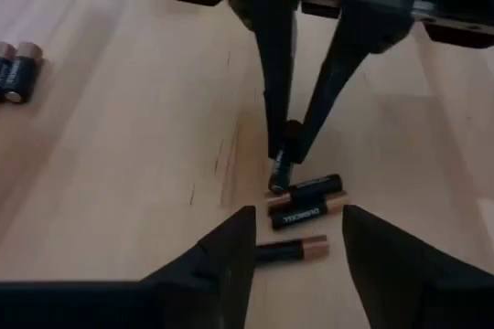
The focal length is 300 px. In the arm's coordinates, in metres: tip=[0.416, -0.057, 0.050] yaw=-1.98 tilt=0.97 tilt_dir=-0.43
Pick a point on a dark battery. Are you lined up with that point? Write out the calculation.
Dark battery: pixel (21, 80)
Going straight down, the gripper lands at: (288, 255)
Offset right in the image ≈ -0.174 m
Offset up in the image ≈ 0.111 m
Image right, in the arm's axes = (cos(yaw), sin(yaw)) = (cos(-1.98), sin(-1.98)) = (-0.398, -0.917)
Image up, in the arm's axes = (-sin(yaw), cos(yaw)) = (0.917, -0.398)
Move = offset right × image right + offset up × image up = -0.174 × (-0.398, -0.917) + 0.111 × (0.917, -0.398) = (0.171, 0.115) m
Goal = tip + move = (0.416, -0.057) + (0.171, 0.115) = (0.587, 0.058) m
Length of the move = √(0.171² + 0.115²) = 0.206 m
Lined up (within 0.02 m)? 0.206 ≥ 0.02, so no
